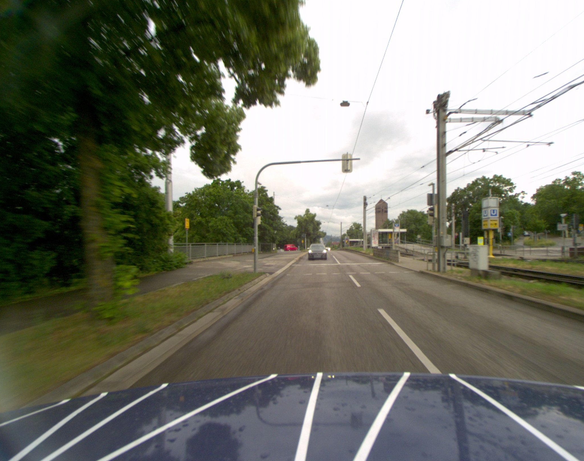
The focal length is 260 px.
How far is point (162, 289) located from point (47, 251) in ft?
17.7

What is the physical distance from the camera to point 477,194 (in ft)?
175

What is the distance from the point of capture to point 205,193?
36.1 meters

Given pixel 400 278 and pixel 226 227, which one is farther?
pixel 226 227

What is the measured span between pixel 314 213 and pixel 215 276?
63.4m

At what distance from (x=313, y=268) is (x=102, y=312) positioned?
12.1 m

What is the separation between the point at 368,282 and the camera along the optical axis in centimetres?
984

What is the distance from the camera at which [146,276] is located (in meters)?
12.5

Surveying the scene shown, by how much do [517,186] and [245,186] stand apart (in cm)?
5548

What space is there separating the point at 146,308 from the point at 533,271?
52.9 ft

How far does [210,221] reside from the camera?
4099cm

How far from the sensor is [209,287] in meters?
9.58

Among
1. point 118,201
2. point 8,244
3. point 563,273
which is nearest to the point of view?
point 118,201

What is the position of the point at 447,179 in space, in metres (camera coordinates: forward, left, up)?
(10.84, -6.93, 2.24)

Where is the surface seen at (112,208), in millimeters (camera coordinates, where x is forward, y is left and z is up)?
(5208, 3269, 383)

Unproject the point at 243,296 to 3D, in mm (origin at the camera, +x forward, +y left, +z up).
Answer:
(8032, 1448, -2043)

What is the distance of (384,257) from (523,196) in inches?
1966

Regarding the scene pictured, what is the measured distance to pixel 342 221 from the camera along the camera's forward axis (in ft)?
225

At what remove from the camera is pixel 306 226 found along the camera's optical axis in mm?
71221

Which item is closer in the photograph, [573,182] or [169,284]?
[169,284]

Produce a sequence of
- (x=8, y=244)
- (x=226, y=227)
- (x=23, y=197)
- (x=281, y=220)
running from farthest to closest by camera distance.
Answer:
(x=281, y=220)
(x=226, y=227)
(x=23, y=197)
(x=8, y=244)

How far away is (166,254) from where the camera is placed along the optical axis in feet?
48.6

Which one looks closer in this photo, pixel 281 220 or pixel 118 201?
pixel 118 201
